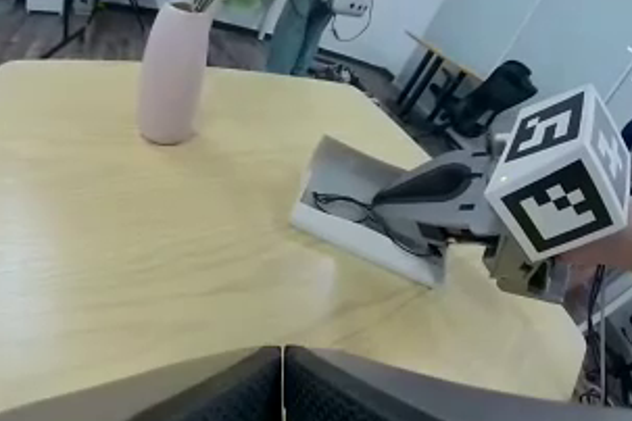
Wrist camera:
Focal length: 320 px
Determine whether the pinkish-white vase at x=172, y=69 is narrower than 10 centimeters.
yes
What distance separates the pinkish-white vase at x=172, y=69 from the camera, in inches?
9.8 inches
